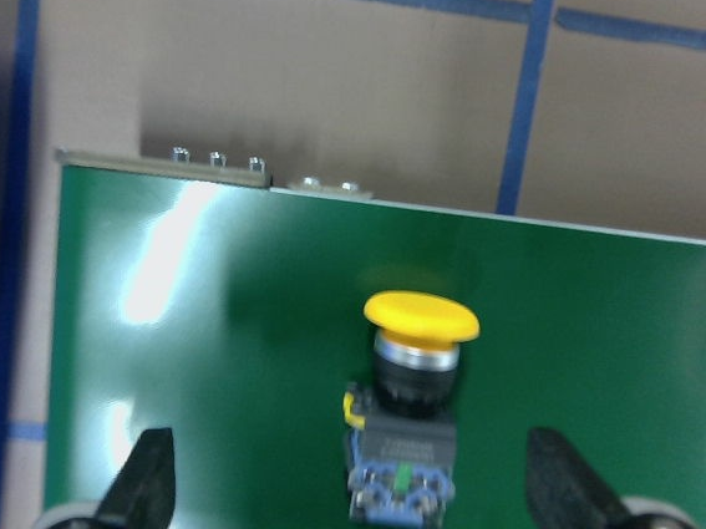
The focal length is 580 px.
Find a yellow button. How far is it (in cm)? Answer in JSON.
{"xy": [420, 320], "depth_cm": 21.1}
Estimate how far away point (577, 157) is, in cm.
28.3
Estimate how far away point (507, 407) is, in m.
0.22
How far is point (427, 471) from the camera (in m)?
0.21
